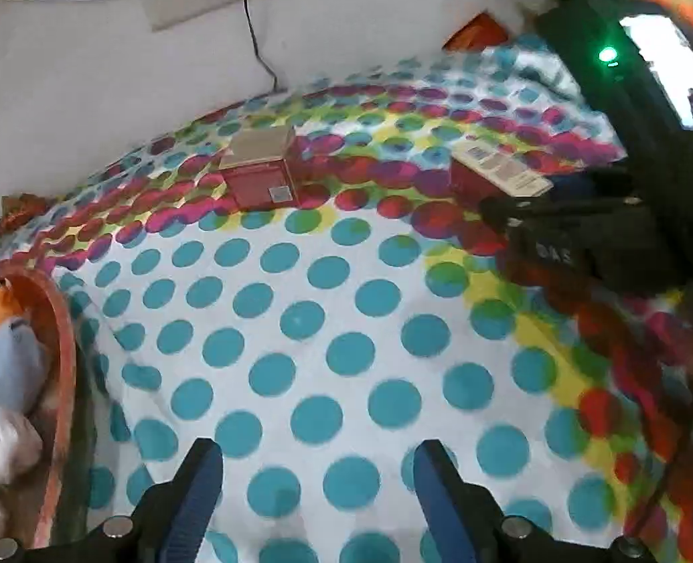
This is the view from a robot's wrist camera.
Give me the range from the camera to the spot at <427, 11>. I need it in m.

Roughly 0.392 metres.

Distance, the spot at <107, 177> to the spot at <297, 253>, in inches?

Around 10.4 inches, point to point.

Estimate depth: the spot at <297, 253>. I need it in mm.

Looks like 251 millimetres.

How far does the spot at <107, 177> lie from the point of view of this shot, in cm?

The depth is 36.8 centimetres.

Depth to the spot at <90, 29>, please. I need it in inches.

The depth is 11.1 inches.

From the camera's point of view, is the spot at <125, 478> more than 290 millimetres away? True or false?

false

